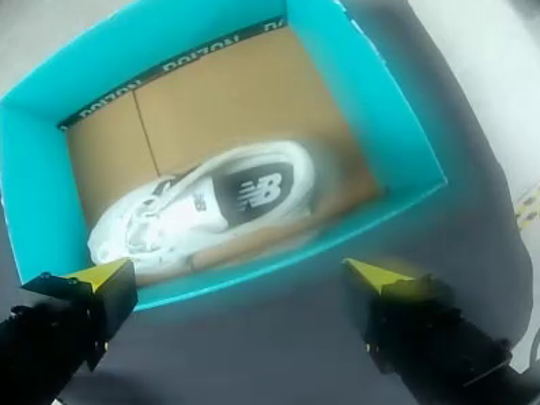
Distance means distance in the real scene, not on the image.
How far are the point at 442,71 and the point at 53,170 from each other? 23.3 inches
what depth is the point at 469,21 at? 42.2 inches
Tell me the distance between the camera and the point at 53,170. 12.6 inches
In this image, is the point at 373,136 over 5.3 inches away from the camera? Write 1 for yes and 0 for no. 1
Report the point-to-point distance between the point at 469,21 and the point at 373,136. 61.9 inches
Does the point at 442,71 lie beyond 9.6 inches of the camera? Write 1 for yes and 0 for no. 1
